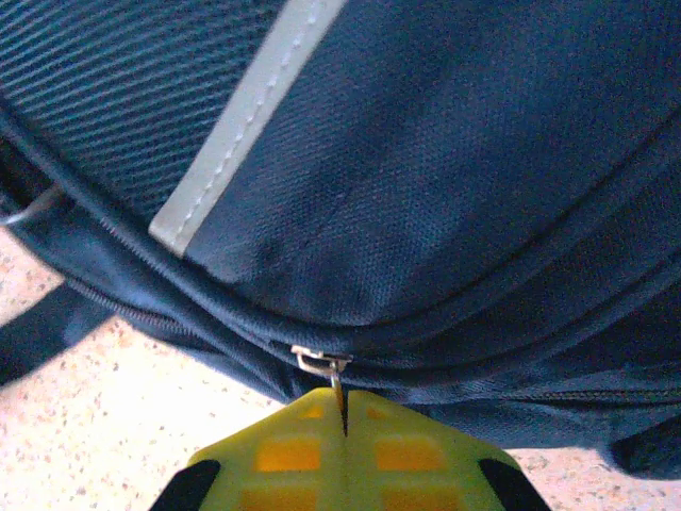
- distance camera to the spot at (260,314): 10.6 centimetres
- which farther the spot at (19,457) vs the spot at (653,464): the spot at (19,457)
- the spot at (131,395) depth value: 17.6 centimetres
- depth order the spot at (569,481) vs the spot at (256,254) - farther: the spot at (569,481)
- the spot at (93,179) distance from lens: 10.1 centimetres
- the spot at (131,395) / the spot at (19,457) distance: 6.0 centimetres
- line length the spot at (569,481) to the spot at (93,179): 19.5 centimetres
